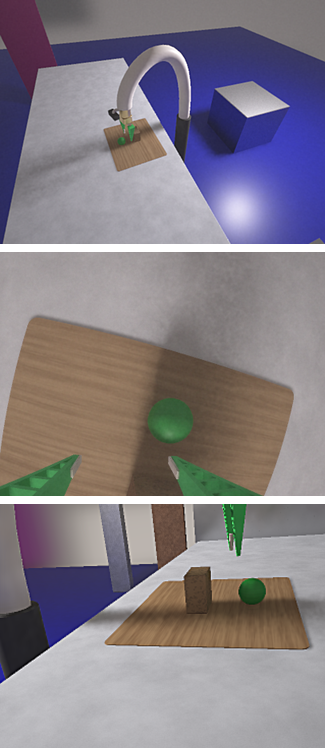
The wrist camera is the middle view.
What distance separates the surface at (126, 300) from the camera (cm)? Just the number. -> 23.6
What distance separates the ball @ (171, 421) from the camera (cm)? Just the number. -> 19.5
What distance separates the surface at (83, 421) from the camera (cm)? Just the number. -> 22.2
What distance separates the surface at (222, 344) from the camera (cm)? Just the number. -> 25.4
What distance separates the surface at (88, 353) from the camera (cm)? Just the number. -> 22.5
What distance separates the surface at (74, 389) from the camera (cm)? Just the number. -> 22.1
